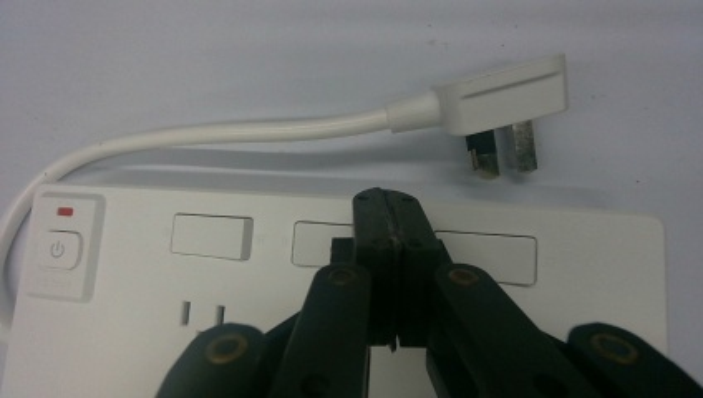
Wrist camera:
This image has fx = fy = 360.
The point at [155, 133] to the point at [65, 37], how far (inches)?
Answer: The distance is about 3.4 in.
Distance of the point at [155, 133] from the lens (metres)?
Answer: That's 0.140 m.
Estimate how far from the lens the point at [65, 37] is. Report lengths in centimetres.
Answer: Around 17.2 cm.
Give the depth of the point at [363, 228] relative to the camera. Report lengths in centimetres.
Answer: Approximately 8.1 cm.
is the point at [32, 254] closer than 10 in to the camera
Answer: yes
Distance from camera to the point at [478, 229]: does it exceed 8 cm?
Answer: yes
